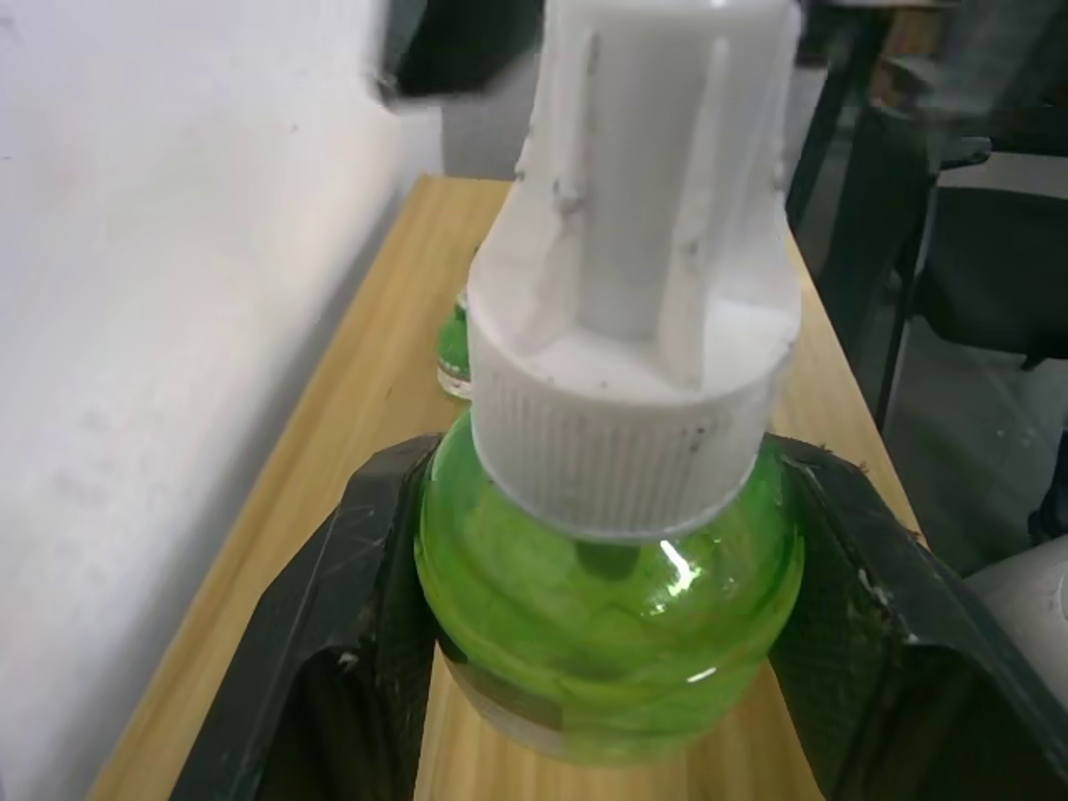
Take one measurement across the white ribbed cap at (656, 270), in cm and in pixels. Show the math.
Physical span ≈ 2.8 cm
Opposite edges: (473, 270), (790, 270)
Span in the image = 790 − 473 = 317 px
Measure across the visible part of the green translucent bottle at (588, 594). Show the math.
Physical span ≈ 3.8 cm
Opposite edges: (421, 576), (786, 616)
Span in the image = √((786 − 421)² + (616 − 576)²) = 367 px
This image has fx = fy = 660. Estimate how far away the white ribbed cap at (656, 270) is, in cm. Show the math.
Depth = focal length × physical span / span in the image = 660 × 2.8 / 317 = 5.8 cm
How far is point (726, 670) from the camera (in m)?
0.065
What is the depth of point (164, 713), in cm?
22.6
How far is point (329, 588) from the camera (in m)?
0.060
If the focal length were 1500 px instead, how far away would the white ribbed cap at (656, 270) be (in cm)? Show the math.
Depth = focal length × physical span / span in the image = 1500 × 2.8 / 317 = 13.2 cm
